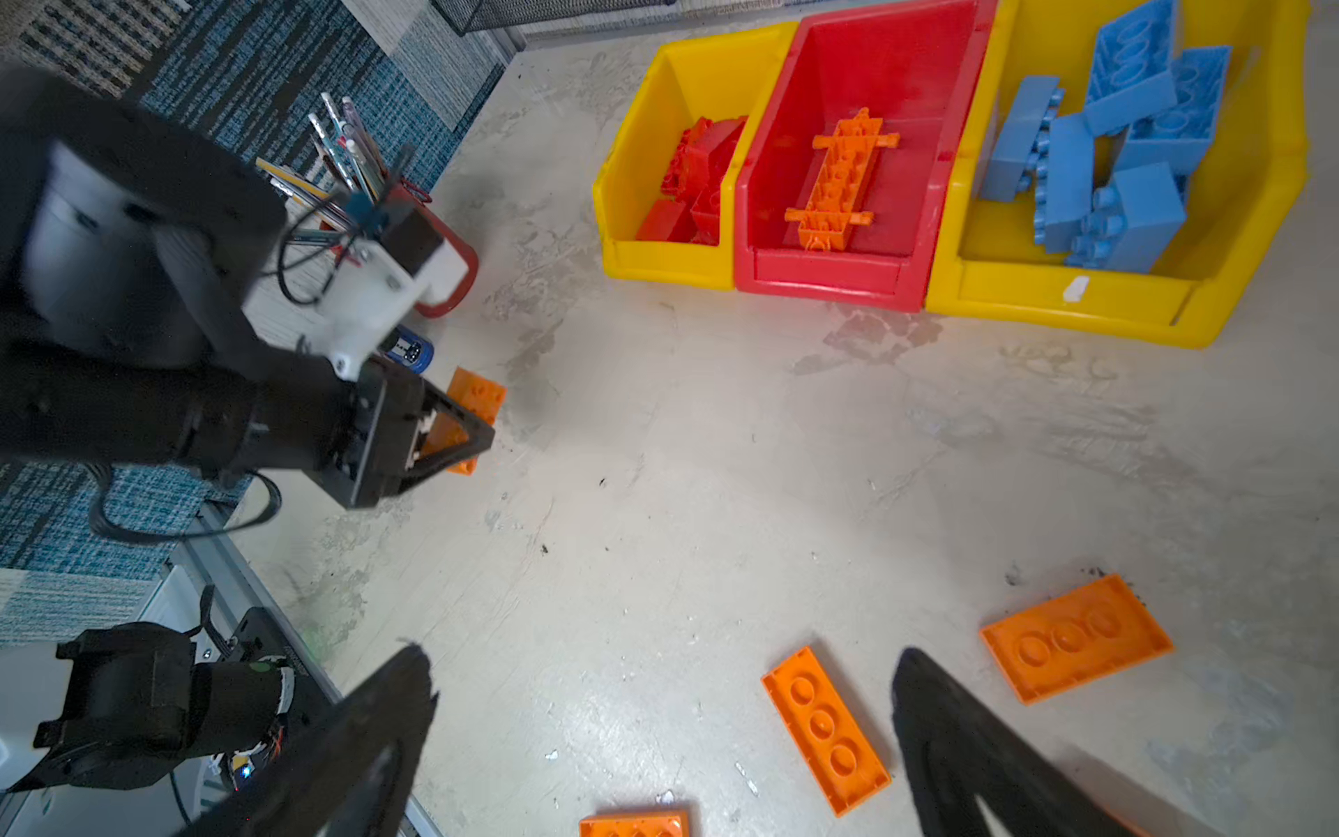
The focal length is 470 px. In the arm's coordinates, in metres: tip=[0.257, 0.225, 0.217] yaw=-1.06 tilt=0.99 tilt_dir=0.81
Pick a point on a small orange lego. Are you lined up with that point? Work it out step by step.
Small orange lego: at (830, 219)
Going straight down, the gripper lands at: (811, 674)
Gap right in the picture ≈ 0.051 m
Gap up in the picture ≈ 0.272 m
Picture right, in the arm's axes = (cos(yaw), sin(yaw)) = (cos(-1.06), sin(-1.06)) = (0.489, -0.872)
Picture up, in the arm's axes = (-sin(yaw), cos(yaw)) = (0.872, 0.489)
Move = gap right · picture right + gap up · picture up = 0.051 · (0.489, -0.872) + 0.272 · (0.872, 0.489) = (0.262, 0.089) m
Goal = tip + move = (0.257, 0.225) + (0.262, 0.089) = (0.519, 0.314) m
Distance to move = √(0.262² + 0.089²) = 0.277 m
Lined up (within 0.02 m)? 0.277 ≥ 0.02, so no
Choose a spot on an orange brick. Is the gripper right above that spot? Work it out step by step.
Orange brick: at (471, 390)
Going straight down, the gripper lands at: (811, 674)
Gap right in the picture ≈ -0.196 m
Gap up in the picture ≈ 0.161 m
Picture right, in the arm's axes = (cos(yaw), sin(yaw)) = (cos(-1.06), sin(-1.06)) = (0.489, -0.872)
Picture up, in the arm's axes = (-sin(yaw), cos(yaw)) = (0.872, 0.489)
Move = gap right · picture right + gap up · picture up = -0.196 · (0.489, -0.872) + 0.161 · (0.872, 0.489) = (0.045, 0.250) m
Goal = tip + move = (0.257, 0.225) + (0.045, 0.250) = (0.302, 0.475) m
Distance to move = √(0.045² + 0.250²) = 0.254 m
Lined up (within 0.02 m)? 0.254 ≥ 0.02, so no
